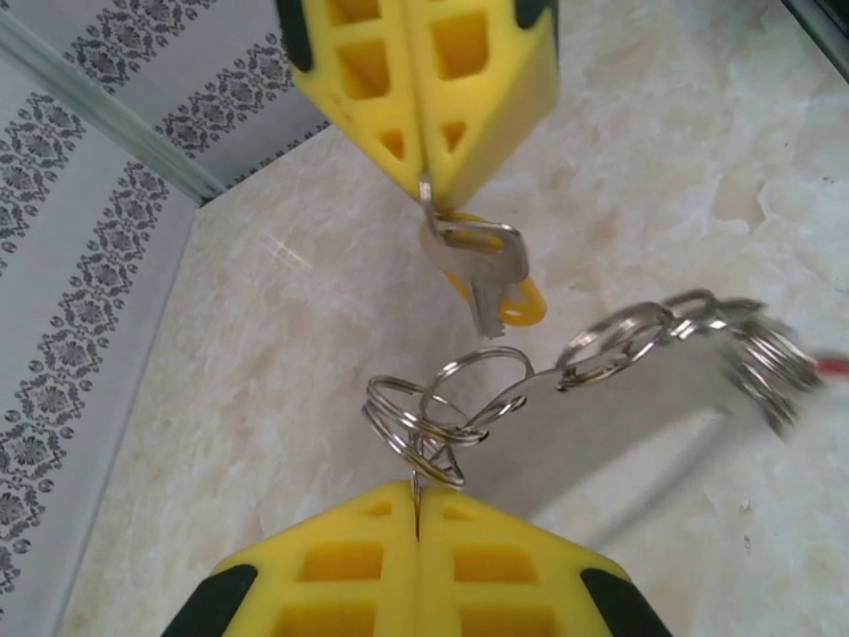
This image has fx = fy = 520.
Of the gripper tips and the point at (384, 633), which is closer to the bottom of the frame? the point at (384, 633)
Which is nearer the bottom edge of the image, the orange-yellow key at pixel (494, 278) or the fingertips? the fingertips
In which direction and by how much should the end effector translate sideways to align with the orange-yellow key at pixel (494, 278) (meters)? right: 0.018
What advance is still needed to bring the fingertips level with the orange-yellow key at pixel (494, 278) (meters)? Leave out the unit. 0.048
